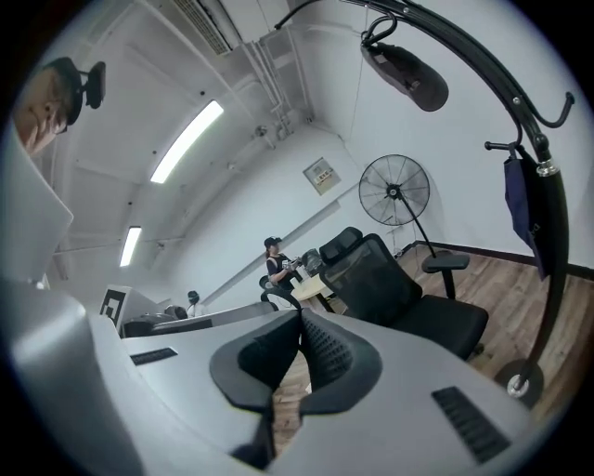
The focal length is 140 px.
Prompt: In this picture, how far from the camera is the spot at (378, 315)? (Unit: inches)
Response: Roughly 32.6 in.

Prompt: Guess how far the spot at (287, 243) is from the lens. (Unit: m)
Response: Roughly 2.724 m.

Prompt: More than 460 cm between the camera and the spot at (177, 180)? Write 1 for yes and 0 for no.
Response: 0

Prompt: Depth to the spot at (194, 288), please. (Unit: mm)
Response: Roughly 3196 mm.

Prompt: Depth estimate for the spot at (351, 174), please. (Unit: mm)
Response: Roughly 2449 mm.

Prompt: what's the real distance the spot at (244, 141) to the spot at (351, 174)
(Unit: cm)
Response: Roughly 221.5 cm.

